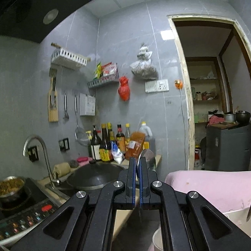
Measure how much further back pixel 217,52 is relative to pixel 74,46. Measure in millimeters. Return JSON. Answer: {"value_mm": 560}
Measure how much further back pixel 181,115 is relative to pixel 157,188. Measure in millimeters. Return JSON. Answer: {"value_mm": 690}
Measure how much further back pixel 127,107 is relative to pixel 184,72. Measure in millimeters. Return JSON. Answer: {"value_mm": 198}
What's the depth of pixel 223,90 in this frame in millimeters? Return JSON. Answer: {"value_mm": 1432}
